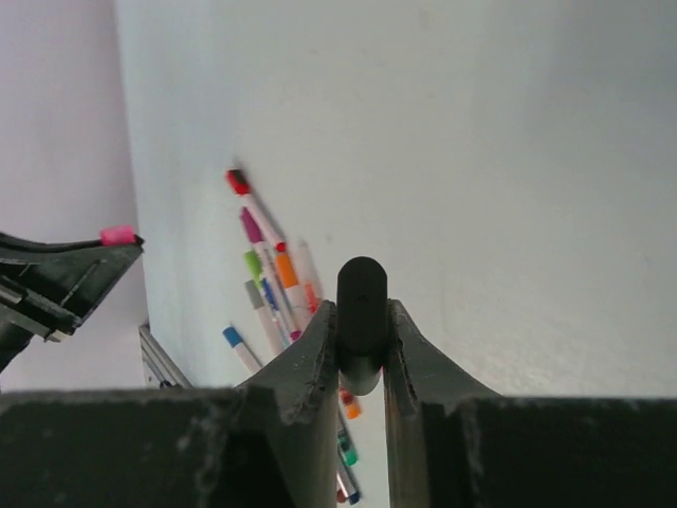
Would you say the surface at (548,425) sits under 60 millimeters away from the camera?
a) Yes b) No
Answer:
a
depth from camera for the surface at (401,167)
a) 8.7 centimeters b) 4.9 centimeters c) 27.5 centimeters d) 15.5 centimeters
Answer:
c
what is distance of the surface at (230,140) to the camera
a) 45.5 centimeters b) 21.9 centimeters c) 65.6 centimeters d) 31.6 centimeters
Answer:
a
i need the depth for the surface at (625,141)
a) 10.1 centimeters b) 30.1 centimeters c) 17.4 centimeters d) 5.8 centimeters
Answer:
c
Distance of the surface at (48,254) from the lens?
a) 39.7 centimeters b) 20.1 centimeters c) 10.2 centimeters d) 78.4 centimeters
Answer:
a
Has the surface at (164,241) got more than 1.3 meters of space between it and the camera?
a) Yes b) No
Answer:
b
